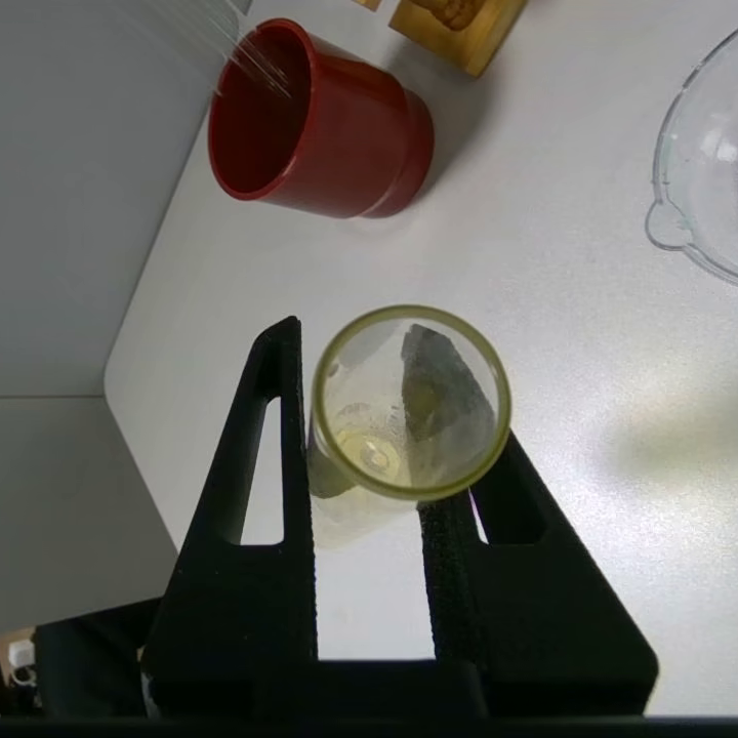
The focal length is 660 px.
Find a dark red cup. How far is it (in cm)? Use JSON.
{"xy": [320, 129], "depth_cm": 28.5}
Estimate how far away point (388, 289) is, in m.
0.362
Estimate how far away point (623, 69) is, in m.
0.268
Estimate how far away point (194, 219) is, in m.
0.524
